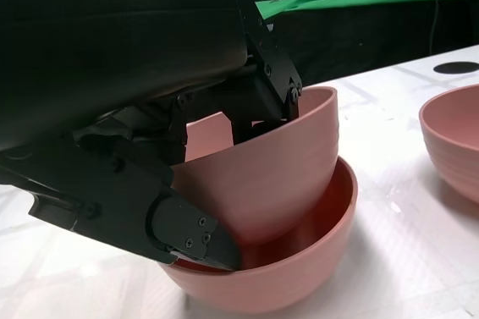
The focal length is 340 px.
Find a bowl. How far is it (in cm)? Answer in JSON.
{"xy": [287, 267], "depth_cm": 13.9}
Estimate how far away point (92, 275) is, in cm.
24.0
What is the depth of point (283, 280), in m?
0.143
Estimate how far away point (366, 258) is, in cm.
20.5
